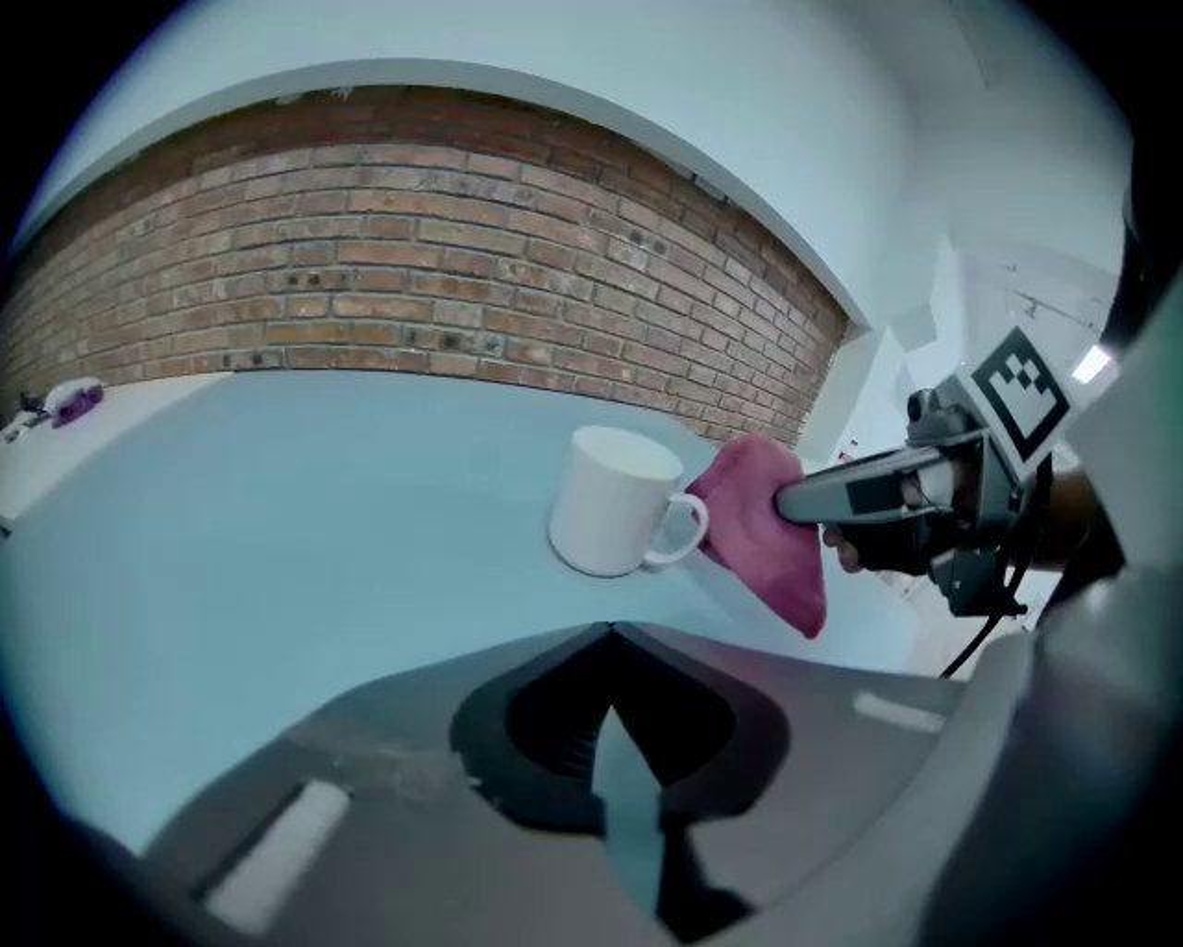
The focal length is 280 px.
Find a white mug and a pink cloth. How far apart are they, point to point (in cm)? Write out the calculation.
White mug: pixel (610, 507), depth ≈ 17.1 cm
Pink cloth: pixel (773, 553), depth ≈ 16.5 cm
Difference across the image ≈ 11.4 cm
Depth difference = 17.1 - 16.5 = 0.6 cm
Total distance = sqrt(difference across the image^2 + depth difference^2) = sqrt(11.4^2 + 0.6^2) = 11.4 cm
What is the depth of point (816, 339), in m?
0.903
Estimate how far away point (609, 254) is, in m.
0.561
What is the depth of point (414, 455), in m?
0.284
